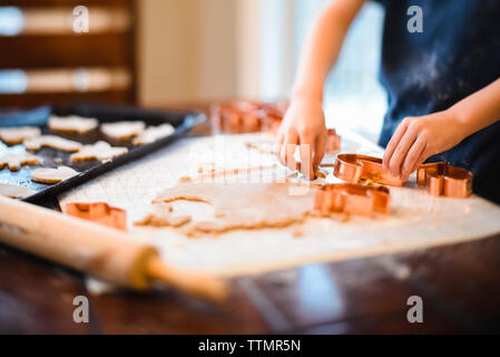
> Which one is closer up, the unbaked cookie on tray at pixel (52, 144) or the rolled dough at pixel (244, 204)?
The rolled dough.
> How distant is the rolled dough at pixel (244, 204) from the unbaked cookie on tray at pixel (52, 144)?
0.376 m.
